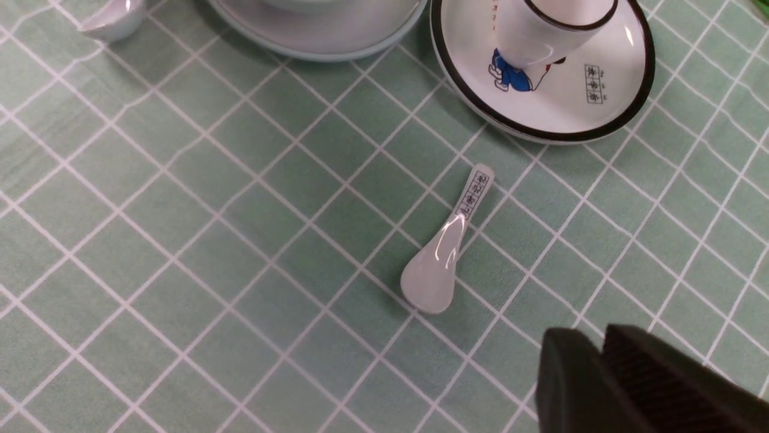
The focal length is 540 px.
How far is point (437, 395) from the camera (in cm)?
36.3
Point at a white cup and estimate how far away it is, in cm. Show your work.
Position in the image: (543, 27)
Endpoints: (495, 34), (594, 34)
Size in pixels = 594 - 495 = 99 px
Physical size ~ 7.5 cm
Depth = focal length * physical size / size in pixels = 540 * 7.5 / 99 = 40.9 cm
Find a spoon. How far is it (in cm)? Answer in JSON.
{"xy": [431, 268], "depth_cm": 37.4}
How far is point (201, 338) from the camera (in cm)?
34.5
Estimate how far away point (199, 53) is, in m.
0.400
